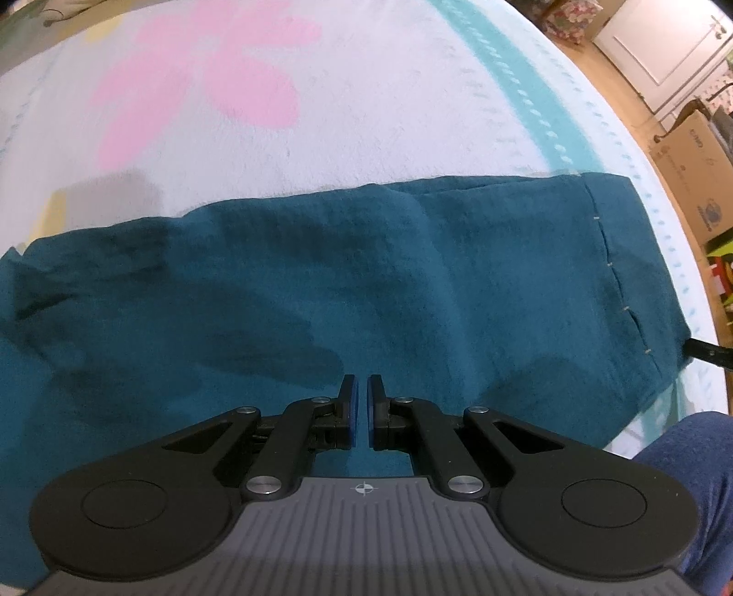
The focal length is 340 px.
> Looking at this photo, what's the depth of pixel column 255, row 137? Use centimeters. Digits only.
20.3
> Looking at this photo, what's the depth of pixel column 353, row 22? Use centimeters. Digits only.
27.9
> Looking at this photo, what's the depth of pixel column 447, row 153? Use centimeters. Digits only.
23.4
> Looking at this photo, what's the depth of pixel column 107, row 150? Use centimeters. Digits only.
17.6
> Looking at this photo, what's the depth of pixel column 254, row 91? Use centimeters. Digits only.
21.7
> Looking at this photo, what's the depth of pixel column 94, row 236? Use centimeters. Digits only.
14.9
